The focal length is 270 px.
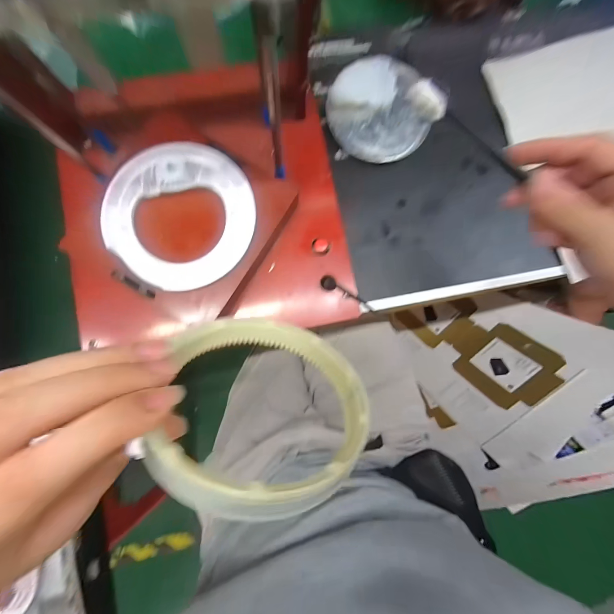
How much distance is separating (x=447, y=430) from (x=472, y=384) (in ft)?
0.479

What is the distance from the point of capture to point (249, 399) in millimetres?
443

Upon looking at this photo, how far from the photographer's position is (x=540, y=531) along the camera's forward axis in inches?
19.90

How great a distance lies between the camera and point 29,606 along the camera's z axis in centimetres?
42.9

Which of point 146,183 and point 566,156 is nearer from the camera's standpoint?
point 566,156

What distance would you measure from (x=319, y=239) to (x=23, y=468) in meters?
0.257

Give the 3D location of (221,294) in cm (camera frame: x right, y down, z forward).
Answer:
(-7.9, -1.2, 25.1)

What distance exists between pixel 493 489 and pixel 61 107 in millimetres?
882

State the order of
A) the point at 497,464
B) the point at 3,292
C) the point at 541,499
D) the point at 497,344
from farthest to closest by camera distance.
1. the point at 497,344
2. the point at 497,464
3. the point at 541,499
4. the point at 3,292

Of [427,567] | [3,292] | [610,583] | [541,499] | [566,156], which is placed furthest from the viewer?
[541,499]

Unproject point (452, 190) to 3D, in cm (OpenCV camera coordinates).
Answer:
(18.4, -14.7, 34.6)

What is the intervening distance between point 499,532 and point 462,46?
32.67 inches

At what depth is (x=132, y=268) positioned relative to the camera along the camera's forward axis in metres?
0.250

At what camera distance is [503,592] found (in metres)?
0.207

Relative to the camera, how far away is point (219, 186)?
25.2 centimetres

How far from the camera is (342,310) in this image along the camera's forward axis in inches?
11.28

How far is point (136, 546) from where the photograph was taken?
0.960 metres

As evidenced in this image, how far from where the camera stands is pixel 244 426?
16.47 inches

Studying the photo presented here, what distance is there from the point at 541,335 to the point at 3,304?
3.574 feet

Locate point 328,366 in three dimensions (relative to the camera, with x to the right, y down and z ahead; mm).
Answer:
(15, 43, 195)

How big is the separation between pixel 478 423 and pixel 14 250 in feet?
3.063

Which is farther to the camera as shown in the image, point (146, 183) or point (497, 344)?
point (497, 344)

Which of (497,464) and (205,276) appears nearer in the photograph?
(205,276)
